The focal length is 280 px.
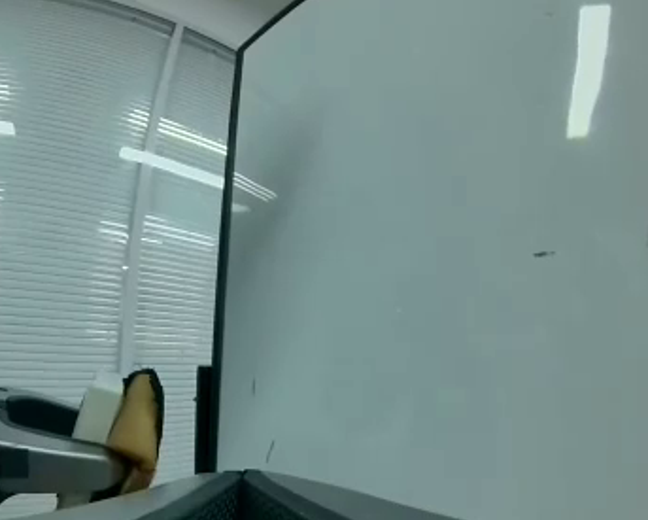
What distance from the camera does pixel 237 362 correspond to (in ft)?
1.092

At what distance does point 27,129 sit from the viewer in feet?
1.805

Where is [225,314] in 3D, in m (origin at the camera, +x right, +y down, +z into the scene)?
(-0.132, 0.072, 0.366)

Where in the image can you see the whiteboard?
[558, 220]

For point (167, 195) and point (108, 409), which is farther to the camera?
point (167, 195)

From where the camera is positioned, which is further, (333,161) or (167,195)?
(167,195)

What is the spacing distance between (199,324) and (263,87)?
0.685 metres

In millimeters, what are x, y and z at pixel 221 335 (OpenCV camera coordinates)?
(-138, 101, 361)

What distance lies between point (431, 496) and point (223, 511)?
18.4cm

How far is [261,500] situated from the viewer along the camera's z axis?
0.069 meters

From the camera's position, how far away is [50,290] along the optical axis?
0.539 metres

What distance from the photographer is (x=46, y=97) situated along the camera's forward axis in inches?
23.49

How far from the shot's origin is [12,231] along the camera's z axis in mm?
491

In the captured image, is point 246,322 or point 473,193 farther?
point 246,322

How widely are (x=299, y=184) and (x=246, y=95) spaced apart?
0.791 feet

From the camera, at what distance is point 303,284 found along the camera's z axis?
29.7 centimetres

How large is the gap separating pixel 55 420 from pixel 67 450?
80 millimetres

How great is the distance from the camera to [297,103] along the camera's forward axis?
0.367 metres
